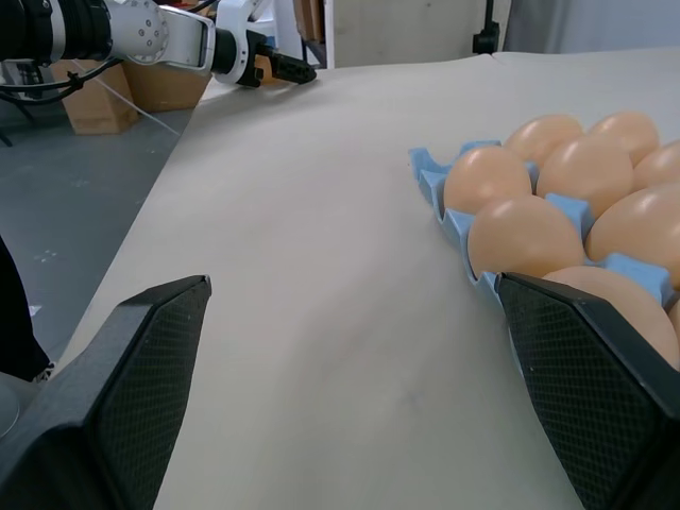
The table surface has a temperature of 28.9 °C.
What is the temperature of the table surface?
28.9 °C.

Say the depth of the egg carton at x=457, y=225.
Approx. 18.6 centimetres.

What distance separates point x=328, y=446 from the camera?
Approx. 14.1 centimetres.

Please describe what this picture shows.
The picture shows brown eggs in a blue tray on a pale work surface, viewed between two dark gripper fingers, with a robotic arm and cardboard boxes in the background.

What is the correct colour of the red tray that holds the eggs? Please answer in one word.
Blue.

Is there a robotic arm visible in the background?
Yes, a robotic arm is visible.

